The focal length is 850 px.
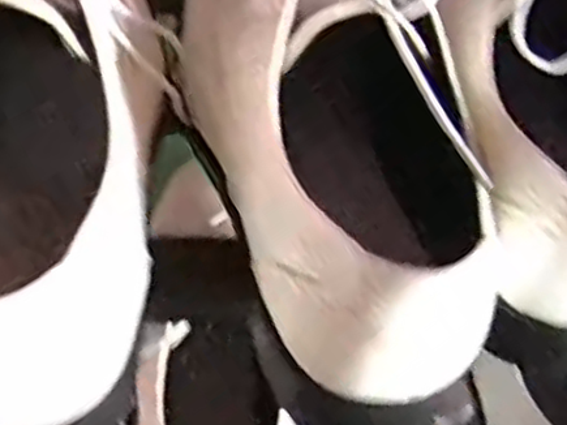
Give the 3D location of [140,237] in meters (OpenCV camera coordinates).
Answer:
(-0.046, 0.008, 0.286)

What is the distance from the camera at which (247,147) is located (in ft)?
0.979

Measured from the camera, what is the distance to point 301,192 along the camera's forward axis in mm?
268

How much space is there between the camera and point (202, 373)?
45.1 centimetres

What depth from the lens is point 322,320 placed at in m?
0.265

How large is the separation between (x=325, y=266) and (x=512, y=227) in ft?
0.246

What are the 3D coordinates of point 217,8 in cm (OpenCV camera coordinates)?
(-2.9, -9.1, 37.4)

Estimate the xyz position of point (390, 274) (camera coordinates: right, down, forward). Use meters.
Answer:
(0.031, 0.017, 0.244)

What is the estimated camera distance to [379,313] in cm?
25.0

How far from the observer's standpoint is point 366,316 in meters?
0.253

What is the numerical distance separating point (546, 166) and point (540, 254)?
1.24 inches

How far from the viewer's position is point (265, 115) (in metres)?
0.283

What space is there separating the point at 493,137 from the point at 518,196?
0.023m

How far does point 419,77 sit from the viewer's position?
0.279 m

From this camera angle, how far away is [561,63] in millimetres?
308

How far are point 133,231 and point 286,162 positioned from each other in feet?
0.179
